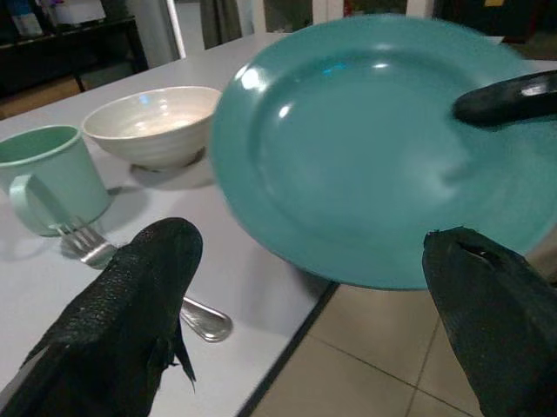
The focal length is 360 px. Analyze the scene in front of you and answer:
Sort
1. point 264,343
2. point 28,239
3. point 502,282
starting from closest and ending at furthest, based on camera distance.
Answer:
point 502,282 < point 264,343 < point 28,239

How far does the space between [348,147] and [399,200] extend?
52mm

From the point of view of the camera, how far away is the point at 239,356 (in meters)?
0.21

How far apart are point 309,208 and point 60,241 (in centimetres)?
23.1

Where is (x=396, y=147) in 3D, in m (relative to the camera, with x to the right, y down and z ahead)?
(0.076, -0.041, 0.237)

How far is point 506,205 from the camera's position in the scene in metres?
0.20

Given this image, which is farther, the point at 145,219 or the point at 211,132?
the point at 145,219

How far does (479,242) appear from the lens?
8.1 cm

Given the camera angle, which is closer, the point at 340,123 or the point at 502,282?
the point at 502,282

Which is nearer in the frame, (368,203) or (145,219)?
(368,203)

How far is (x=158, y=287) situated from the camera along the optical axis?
0.237ft

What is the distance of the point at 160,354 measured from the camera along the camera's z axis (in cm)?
7.3

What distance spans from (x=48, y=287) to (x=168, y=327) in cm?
24.5

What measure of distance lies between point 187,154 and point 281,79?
152mm

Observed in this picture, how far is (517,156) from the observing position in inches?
8.26

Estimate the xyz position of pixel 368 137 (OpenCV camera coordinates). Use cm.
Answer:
(5.9, -4.9, 24.3)

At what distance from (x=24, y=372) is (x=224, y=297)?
0.20 metres

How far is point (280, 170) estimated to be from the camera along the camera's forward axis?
23.5 cm

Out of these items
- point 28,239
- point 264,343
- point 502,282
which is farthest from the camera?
point 28,239

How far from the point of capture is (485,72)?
243 mm

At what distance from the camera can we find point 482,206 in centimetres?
20.3

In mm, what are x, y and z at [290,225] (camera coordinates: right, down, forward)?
(5, 10, 211)

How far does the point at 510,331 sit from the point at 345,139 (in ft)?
0.64
